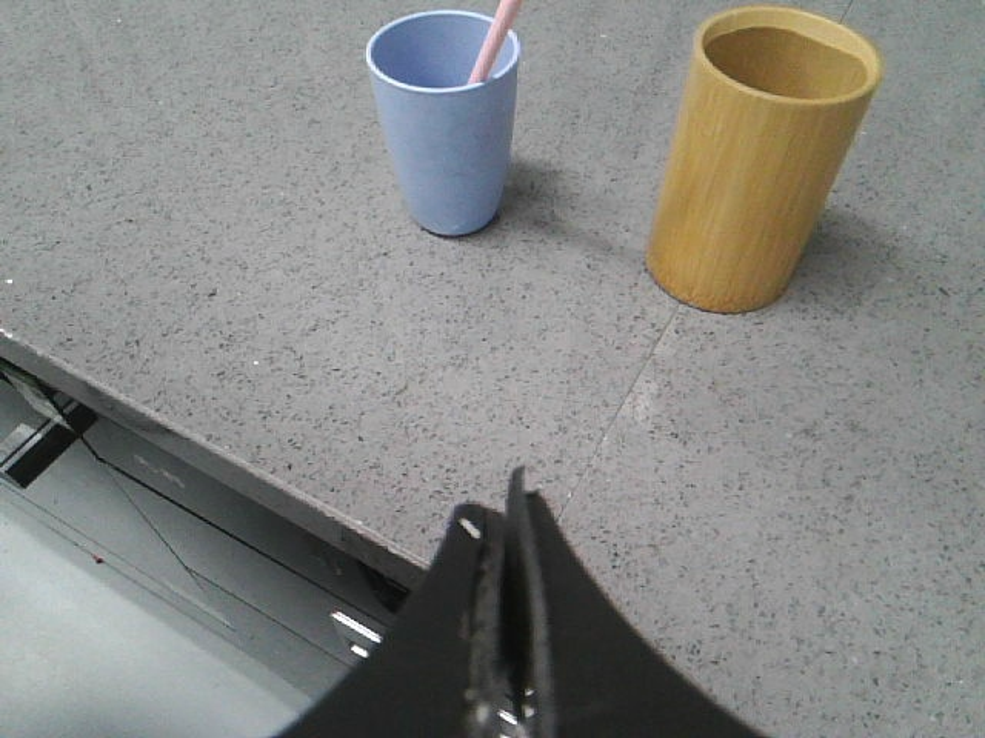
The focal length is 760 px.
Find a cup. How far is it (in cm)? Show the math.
Location: (444, 126)
Edge pixels: (379, 119), (514, 119)
Apparent size = 514 - 379 = 135 px
Real size ≈ 7.1 cm
Distance = focal length × real size / apparent size = 760 × 7.1 / 135 = 40.0 cm
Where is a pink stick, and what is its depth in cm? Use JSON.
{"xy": [493, 40], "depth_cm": 34.2}
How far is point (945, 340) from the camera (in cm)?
40.2
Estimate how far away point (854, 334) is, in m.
0.404
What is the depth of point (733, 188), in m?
0.352
